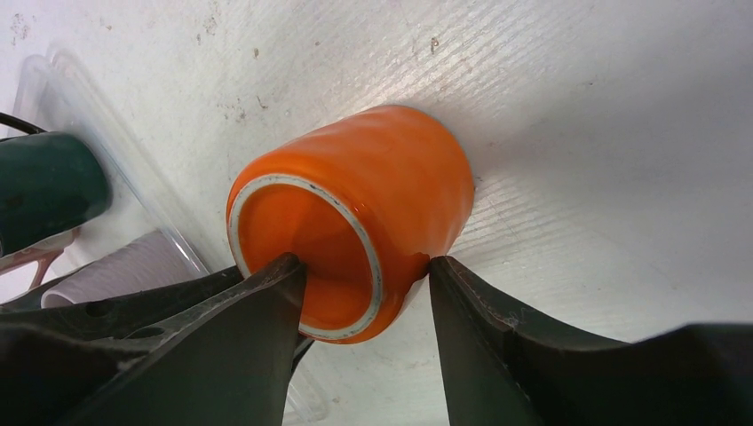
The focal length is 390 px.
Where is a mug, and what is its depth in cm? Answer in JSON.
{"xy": [353, 199], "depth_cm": 12.1}
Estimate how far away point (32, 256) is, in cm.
37.0
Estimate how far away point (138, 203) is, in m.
0.334
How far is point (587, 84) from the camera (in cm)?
15.4
